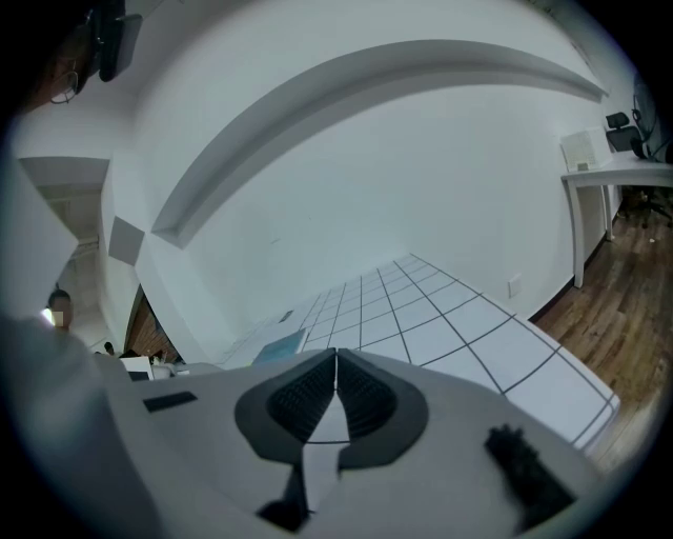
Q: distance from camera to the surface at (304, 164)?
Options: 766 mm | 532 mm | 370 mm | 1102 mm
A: 532 mm
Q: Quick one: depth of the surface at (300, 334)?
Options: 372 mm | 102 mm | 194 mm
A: 372 mm
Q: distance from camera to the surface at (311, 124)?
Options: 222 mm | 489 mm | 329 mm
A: 489 mm
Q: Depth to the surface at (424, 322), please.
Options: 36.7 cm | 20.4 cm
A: 20.4 cm
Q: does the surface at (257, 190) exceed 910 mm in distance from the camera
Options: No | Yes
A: No
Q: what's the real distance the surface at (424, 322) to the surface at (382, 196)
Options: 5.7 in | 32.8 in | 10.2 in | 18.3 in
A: 18.3 in
